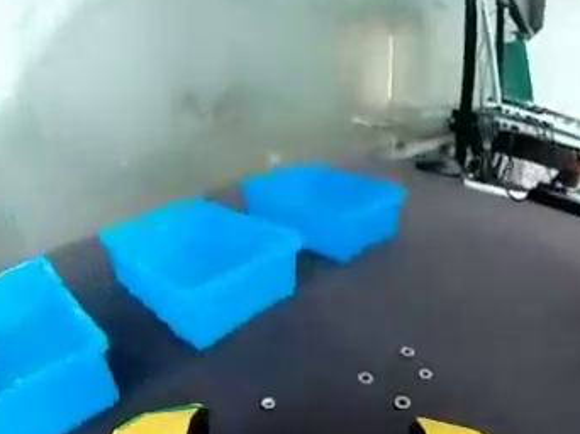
Query: Let me know the depth of the spot at (182, 356). [cm] Number only.
Result: 23.3
Query: Depth to the spot at (338, 277), please. [cm] Number only.
Result: 33.0
Query: the depth at the spot at (392, 122), in cm? Number only.
Result: 104.8
Query: Quick check: how far is the spot at (392, 122) from the spot at (550, 199), in cm? Number only.
Result: 59.9
Query: Kindly provide the distance between the spot at (141, 107) and the spot at (182, 356). [cm] Number only.
Result: 38.1
Query: Taking the spot at (379, 270) as the reference, how far behind it is the spot at (277, 24) in depth, in cm? Number only.
Result: 27.9
Query: How far is the spot at (141, 107) from me, looking through this camera, in cm? Number only.
Result: 47.6
